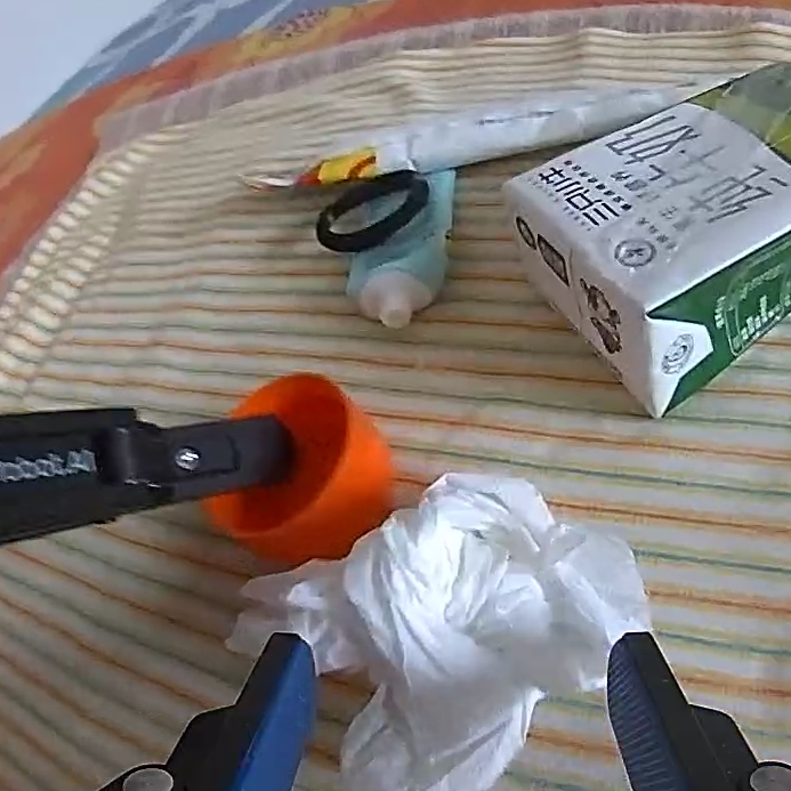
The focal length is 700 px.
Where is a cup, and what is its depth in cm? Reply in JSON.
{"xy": [317, 486], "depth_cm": 16.6}
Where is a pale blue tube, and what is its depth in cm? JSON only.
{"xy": [409, 269], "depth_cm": 20.2}
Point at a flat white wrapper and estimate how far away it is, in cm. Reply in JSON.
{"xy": [500, 127], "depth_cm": 23.2}
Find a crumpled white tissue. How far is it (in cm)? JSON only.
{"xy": [466, 612], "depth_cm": 12.9}
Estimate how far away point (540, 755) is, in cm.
13.8
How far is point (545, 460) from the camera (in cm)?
17.4
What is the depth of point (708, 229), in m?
0.144
